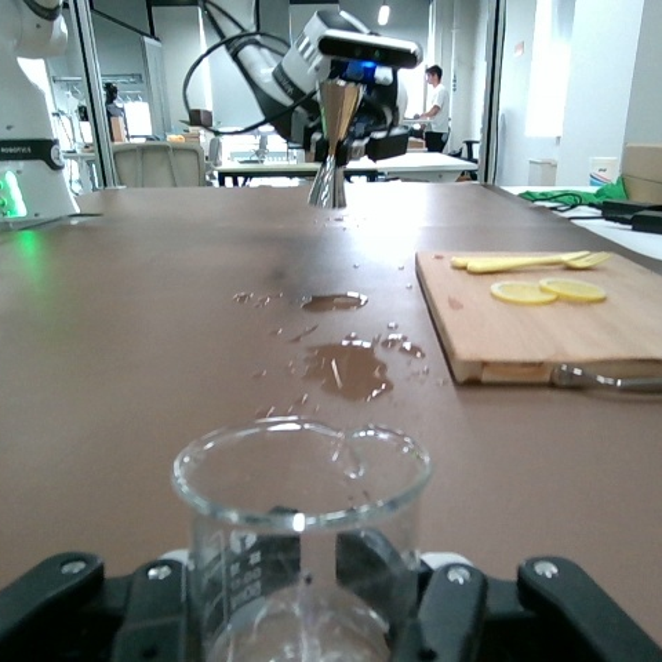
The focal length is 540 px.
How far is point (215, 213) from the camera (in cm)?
112.0
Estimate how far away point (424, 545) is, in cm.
21.2
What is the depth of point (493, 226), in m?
0.924
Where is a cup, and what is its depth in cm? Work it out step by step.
Position in the image: (304, 552)
Opposite edges: (192, 539), (415, 539)
Size in pixels = 415 − 192 = 223 px
Real size ≈ 4.2 cm
Distance = focal length × real size ÷ size in pixels = 540 × 4.2 ÷ 223 = 10.2 cm
